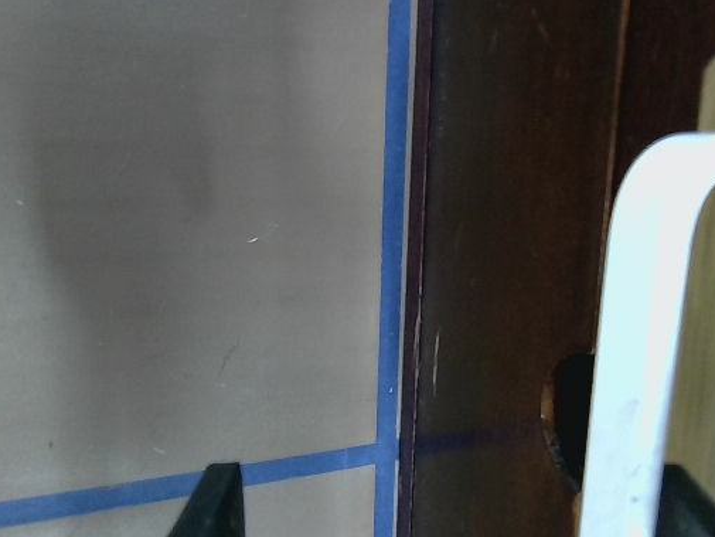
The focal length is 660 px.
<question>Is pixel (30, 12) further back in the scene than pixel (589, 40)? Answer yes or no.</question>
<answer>yes</answer>
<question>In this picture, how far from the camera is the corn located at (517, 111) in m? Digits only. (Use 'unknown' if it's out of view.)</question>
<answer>unknown</answer>
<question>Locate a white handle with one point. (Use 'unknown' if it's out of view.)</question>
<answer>(656, 352)</answer>
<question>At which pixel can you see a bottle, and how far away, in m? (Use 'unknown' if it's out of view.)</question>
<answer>unknown</answer>
